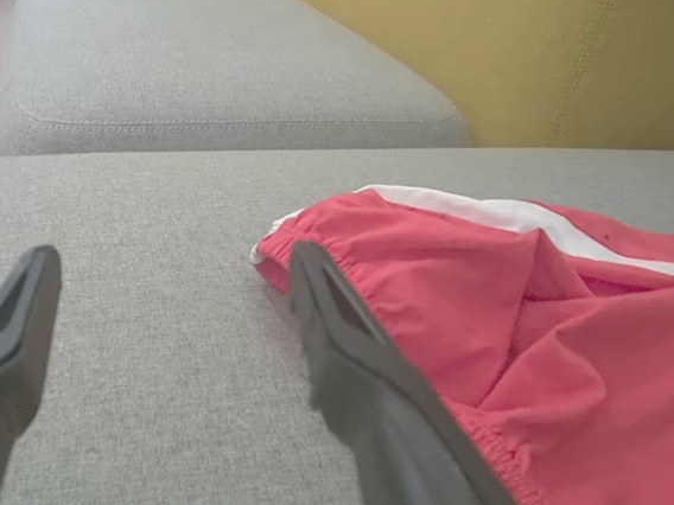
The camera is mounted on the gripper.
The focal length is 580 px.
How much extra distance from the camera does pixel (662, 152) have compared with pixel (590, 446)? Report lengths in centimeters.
Looks like 41.6 cm.
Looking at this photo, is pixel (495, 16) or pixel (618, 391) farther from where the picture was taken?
Looks like pixel (495, 16).
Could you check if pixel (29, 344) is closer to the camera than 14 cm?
yep
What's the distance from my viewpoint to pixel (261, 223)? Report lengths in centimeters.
Roughly 35.2 cm from the viewpoint.
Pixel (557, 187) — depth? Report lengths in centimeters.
I'd say 47.9 cm.
